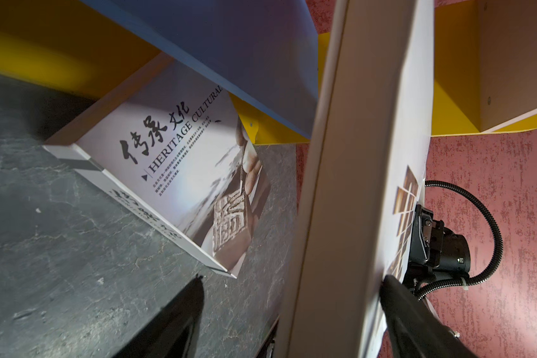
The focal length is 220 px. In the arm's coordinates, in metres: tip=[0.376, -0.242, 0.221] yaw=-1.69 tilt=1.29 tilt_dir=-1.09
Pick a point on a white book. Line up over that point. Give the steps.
White book: pixel (159, 144)
Spot straight below the gripper: (36, 247)
Error right in the image ≈ 0.055 m
Error up in the image ≈ 0.081 m
Image right, in the arm's axes = (cos(yaw), sin(yaw)) = (cos(-1.69), sin(-1.69)) = (-0.119, -0.993)
Image up, in the arm's axes = (-sin(yaw), cos(yaw)) = (0.993, -0.119)
Move = error right × image right + error up × image up = 0.055 × (-0.119, -0.993) + 0.081 × (0.993, -0.119) = (0.074, -0.064) m
New position = tip + move = (0.376, -0.242) + (0.074, -0.064) = (0.450, -0.306) m
Distance to move = √(0.074² + (-0.064)²) = 0.098 m
Lined up to begin with (within 0.02 m)? 0.098 ≥ 0.02, so no
